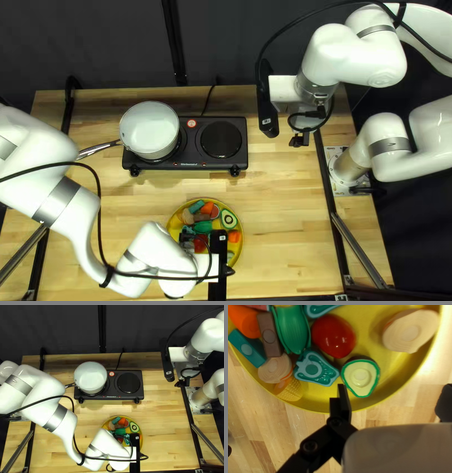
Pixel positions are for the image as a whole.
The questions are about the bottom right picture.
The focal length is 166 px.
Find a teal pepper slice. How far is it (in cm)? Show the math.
Pixel: (315, 370)
Edge pixels: (298, 358), (330, 385)
Size in pixels = √((330 − 298)² + (385 − 358)²) = 42 px
Actual size ≈ 5.8 cm
Depth = focal length × actual size ÷ size in pixels = 166 × 5.8 ÷ 42 = 22.9 cm
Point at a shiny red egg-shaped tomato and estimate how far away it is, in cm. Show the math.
Pixel: (333, 335)
Edge pixels: (315, 320), (352, 350)
Size in pixels = √((352 − 315)² + (350 − 320)²) = 48 px
Actual size ≈ 5.6 cm
Depth = focal length × actual size ÷ size in pixels = 166 × 5.6 ÷ 48 = 19.4 cm
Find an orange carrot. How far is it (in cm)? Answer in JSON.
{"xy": [243, 320], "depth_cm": 18.9}
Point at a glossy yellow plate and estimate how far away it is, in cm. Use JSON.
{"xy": [397, 375], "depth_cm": 22.2}
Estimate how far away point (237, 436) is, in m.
0.37
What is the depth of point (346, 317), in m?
0.20
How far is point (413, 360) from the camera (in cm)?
20.6
